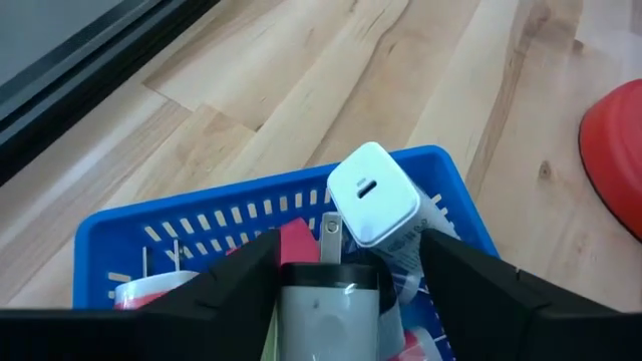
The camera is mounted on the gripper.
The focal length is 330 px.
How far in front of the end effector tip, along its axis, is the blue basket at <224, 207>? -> 2.0cm
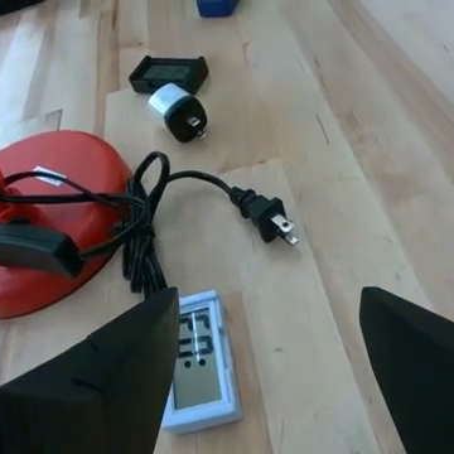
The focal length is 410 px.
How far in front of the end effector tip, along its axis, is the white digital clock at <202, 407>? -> 4.6cm
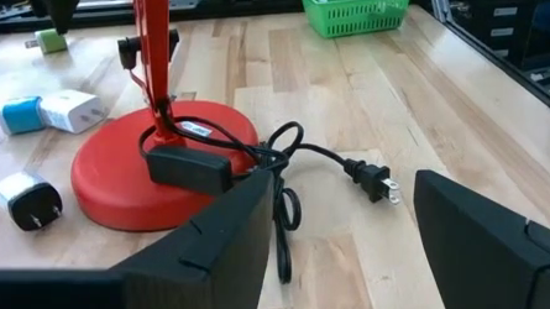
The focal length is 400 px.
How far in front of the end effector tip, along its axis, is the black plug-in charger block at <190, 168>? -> 13.5cm
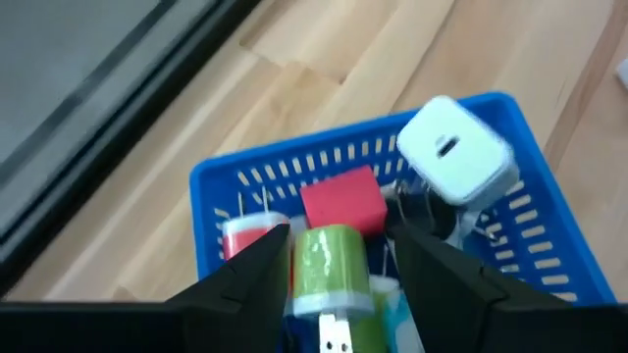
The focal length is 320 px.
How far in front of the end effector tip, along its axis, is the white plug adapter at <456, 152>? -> 1.4cm
